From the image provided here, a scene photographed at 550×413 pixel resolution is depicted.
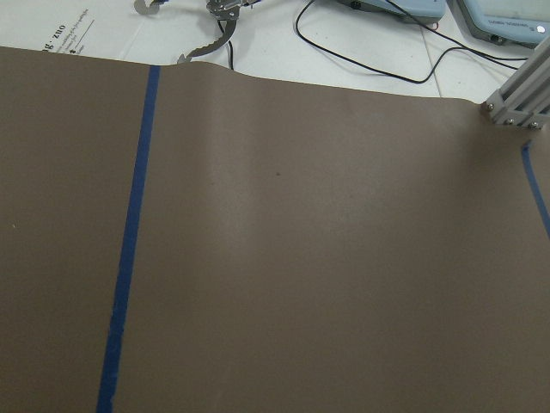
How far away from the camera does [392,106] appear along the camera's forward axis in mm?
433

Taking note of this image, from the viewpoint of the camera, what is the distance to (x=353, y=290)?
32.4 cm

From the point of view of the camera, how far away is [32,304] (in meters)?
0.28

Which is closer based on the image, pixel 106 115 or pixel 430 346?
pixel 430 346

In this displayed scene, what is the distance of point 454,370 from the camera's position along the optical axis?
1.012 ft

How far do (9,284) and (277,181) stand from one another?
8.63 inches

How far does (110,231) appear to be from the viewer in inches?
12.17

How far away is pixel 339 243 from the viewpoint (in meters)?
0.34

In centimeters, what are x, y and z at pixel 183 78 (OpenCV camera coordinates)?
(-9.0, -12.8, 39.4)

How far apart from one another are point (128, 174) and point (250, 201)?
0.343 ft

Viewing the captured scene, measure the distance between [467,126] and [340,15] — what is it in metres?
0.34

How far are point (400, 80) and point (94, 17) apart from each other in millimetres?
454

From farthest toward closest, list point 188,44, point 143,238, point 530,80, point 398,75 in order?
point 398,75
point 188,44
point 530,80
point 143,238

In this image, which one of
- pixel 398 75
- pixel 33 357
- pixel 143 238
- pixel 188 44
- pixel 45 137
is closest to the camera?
pixel 33 357

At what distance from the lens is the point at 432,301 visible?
33.4cm

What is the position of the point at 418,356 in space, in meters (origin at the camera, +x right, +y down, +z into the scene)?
(0.111, 0.114, 0.309)

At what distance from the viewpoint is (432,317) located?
0.33m

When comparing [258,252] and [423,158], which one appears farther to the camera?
[423,158]

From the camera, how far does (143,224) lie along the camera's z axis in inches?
12.49

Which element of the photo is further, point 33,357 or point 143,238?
point 143,238

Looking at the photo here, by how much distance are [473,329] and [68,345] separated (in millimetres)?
308

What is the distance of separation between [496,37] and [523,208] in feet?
1.45

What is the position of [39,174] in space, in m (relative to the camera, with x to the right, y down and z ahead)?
(-0.189, -0.028, 0.320)
